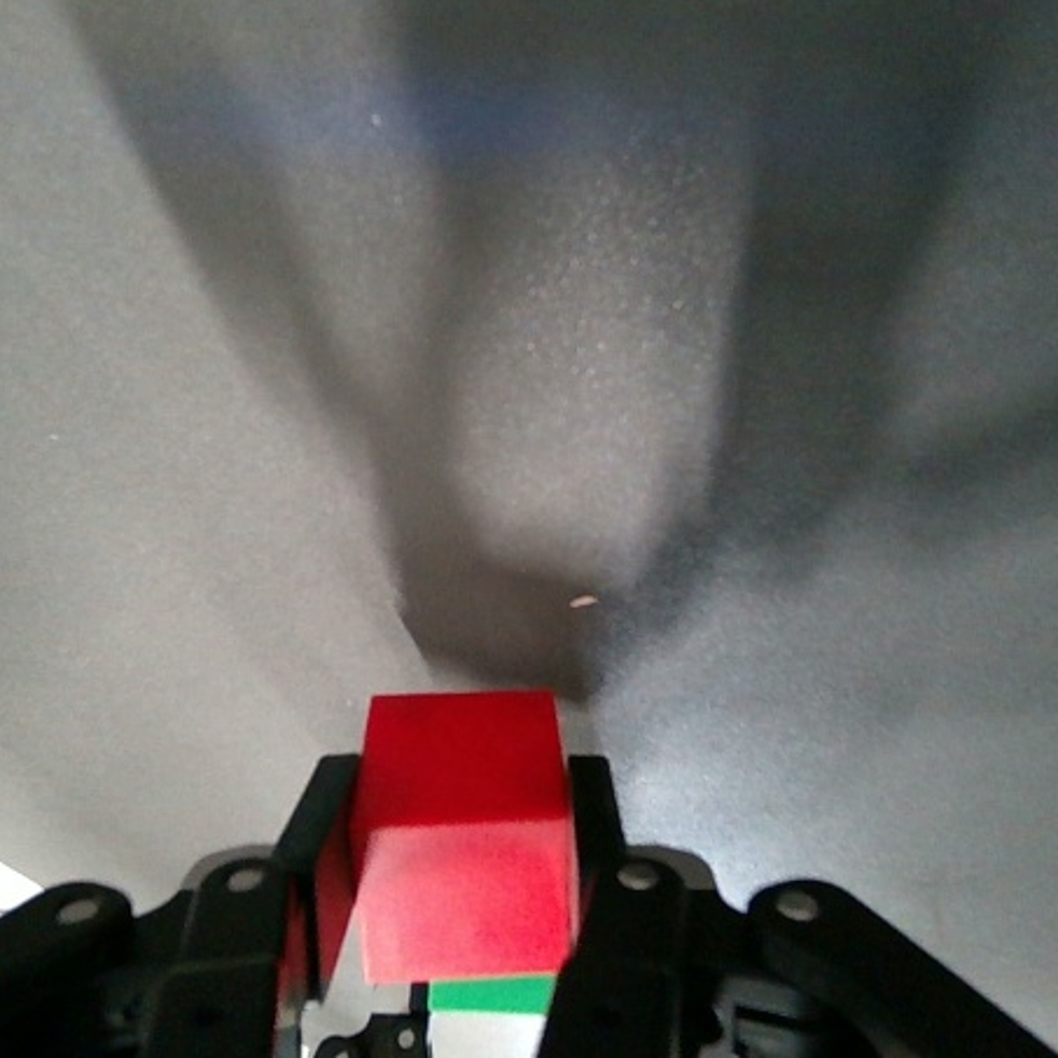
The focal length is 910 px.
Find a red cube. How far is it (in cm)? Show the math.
Pixel: (463, 830)
Edge pixels: (454, 694), (472, 976)
Size in the image = √((472 − 454)² + (976 − 694)²) = 283 px
Actual size ≈ 4.6 cm
Distance from the camera = focal length × actual size ÷ size in the image = 910 × 4.6 ÷ 283 = 14.8 cm
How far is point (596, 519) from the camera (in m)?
0.14
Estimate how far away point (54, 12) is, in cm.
9.1
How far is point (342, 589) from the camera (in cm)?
16.8
